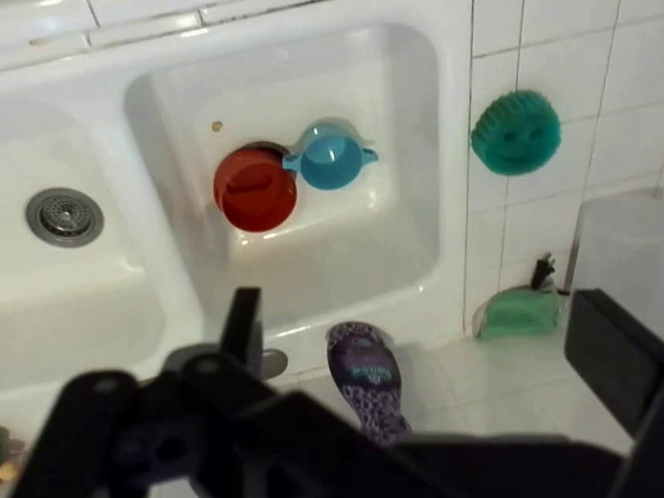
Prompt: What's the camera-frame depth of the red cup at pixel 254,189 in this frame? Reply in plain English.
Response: 91 cm, roughly.

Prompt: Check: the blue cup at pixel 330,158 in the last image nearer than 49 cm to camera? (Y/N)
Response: N

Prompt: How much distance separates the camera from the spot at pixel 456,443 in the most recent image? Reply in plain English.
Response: Maybe 10 cm.

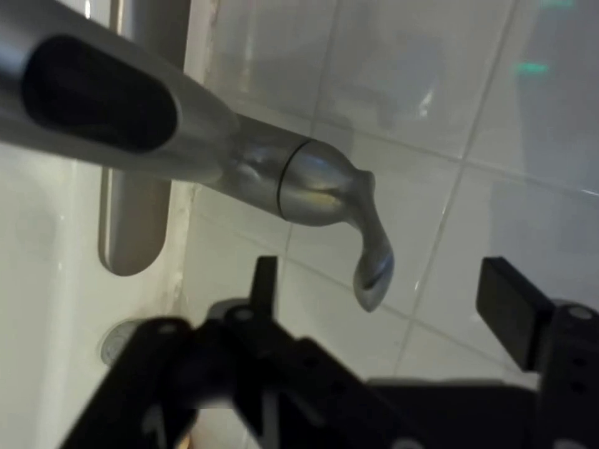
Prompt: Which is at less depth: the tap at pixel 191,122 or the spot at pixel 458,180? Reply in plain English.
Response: the tap at pixel 191,122

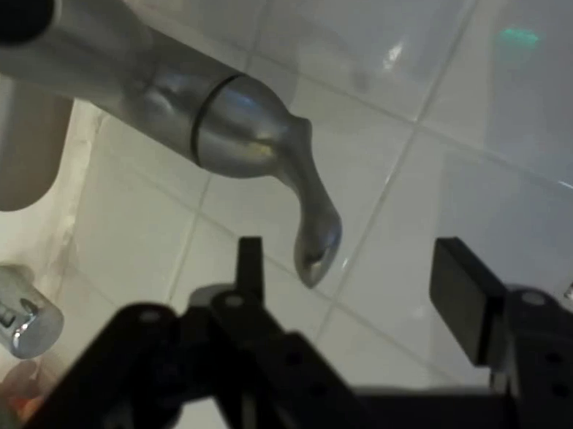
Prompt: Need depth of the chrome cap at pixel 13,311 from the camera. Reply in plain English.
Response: Maybe 37 cm.

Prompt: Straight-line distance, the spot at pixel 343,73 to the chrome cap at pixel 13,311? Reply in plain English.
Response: 27 cm

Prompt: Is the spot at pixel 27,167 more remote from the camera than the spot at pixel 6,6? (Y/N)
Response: Y

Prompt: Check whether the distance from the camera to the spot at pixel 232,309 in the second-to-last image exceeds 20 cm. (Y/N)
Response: N

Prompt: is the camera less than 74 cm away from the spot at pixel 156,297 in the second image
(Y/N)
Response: Y

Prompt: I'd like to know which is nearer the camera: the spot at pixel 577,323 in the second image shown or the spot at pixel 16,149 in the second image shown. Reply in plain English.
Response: The spot at pixel 577,323 in the second image shown is nearer the lens.

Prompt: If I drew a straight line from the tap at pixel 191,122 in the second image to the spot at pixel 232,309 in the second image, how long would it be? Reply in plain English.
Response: 6 cm

